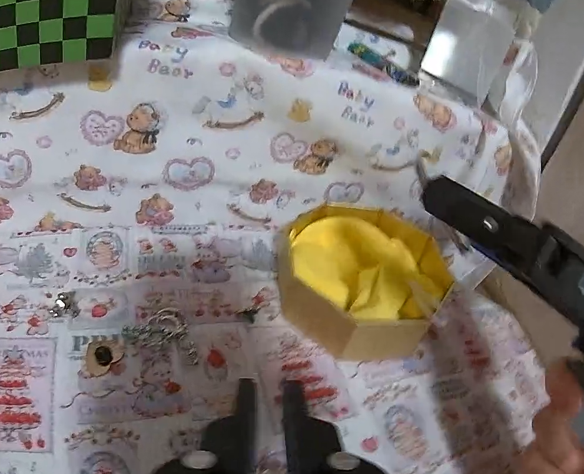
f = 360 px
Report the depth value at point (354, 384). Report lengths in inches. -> 8.3 in.
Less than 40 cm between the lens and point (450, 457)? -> Yep.
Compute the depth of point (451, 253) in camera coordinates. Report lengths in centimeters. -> 41.4 cm.
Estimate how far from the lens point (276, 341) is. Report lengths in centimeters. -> 22.1 cm.
